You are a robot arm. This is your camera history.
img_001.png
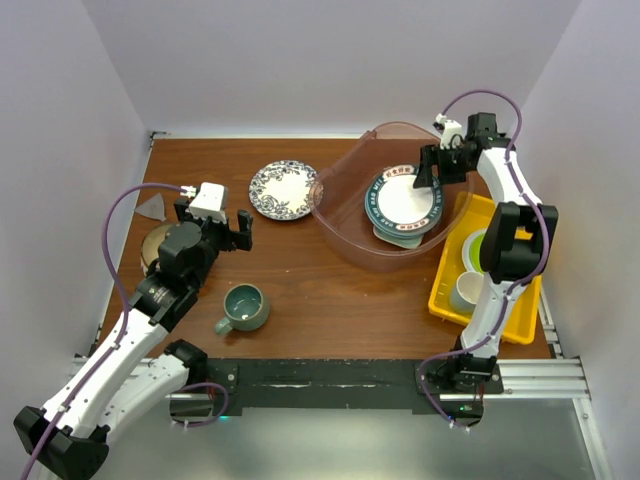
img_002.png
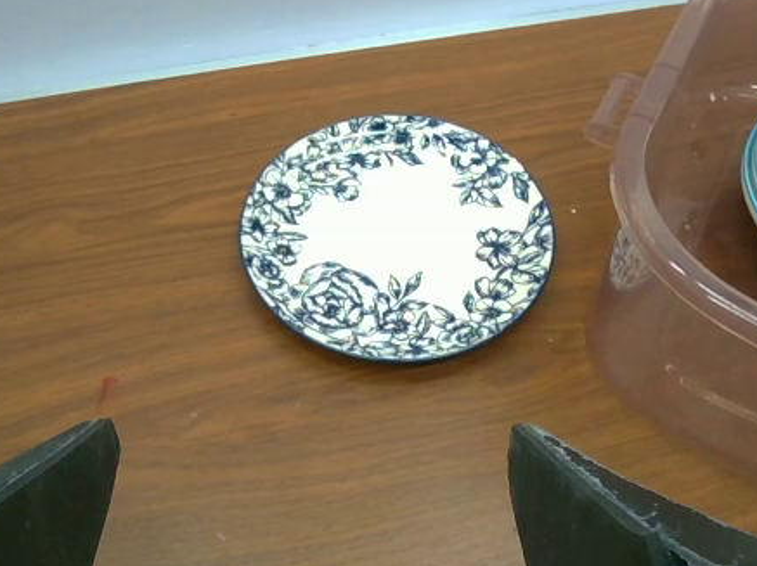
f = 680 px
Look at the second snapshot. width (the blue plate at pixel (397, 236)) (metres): 0.214
